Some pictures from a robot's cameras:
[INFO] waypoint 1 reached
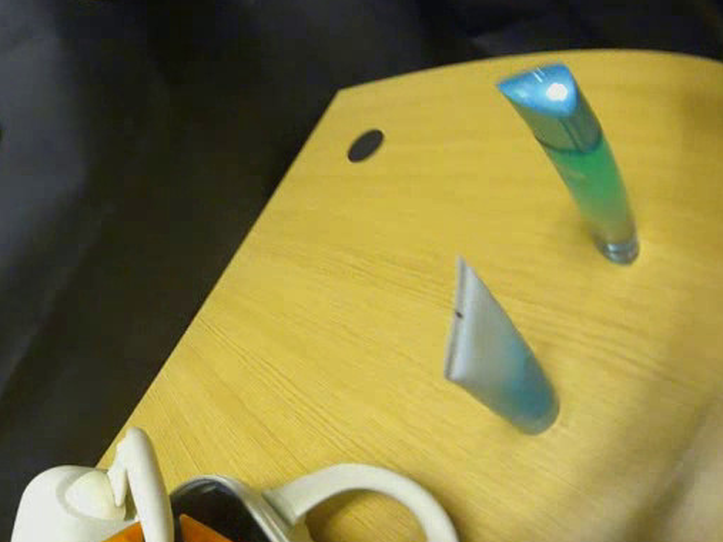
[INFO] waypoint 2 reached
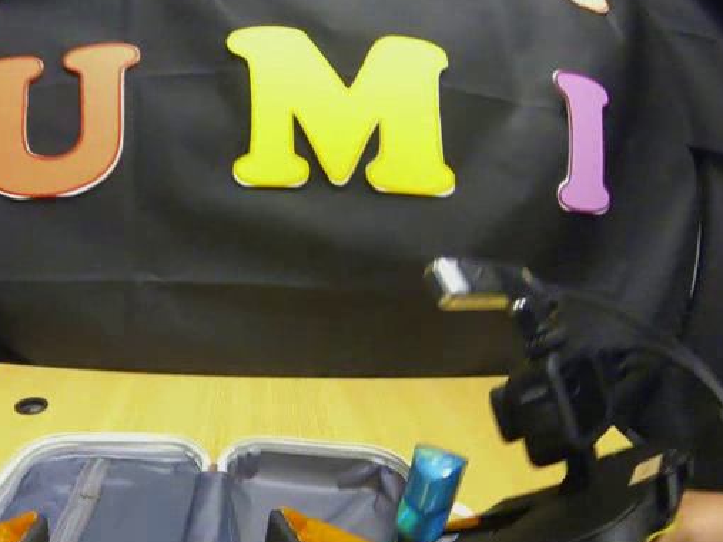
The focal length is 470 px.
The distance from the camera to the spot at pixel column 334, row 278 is 67.6 cm.
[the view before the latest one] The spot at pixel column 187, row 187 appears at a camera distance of 50.0 cm.
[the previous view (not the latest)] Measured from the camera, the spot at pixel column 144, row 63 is 43.6 cm away.
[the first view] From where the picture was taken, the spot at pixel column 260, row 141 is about 55.5 cm away.
